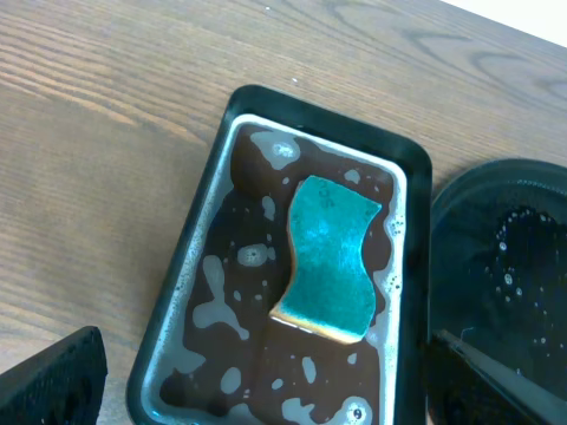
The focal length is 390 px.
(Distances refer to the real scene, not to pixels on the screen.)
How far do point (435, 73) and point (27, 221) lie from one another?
0.46m

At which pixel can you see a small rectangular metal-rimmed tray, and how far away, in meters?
(239, 112), 0.339 meters

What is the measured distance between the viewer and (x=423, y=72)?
1.537 feet

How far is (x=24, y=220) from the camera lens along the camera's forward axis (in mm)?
265

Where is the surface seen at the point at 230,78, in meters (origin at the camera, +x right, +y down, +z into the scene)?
(-0.053, -0.133, 0.379)

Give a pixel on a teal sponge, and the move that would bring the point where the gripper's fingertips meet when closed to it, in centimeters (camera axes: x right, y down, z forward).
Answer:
[327,253], offset (3.8, -0.4, 19.2)

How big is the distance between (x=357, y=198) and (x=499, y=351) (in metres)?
0.17

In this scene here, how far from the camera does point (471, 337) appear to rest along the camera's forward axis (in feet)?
1.06

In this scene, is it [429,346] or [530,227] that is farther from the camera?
[530,227]

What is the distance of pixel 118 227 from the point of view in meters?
0.28

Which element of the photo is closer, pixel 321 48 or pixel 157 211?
pixel 157 211

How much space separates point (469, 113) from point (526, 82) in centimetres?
13.5

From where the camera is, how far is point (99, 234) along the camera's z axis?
0.905 ft

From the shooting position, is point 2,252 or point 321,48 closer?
point 2,252

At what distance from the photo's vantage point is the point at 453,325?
32.3 centimetres

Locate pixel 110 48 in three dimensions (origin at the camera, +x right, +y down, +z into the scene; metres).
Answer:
(-0.164, -0.155, 0.354)

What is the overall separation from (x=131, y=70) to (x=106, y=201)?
14.0cm

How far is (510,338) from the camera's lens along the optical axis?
333 millimetres

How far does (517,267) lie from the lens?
370mm
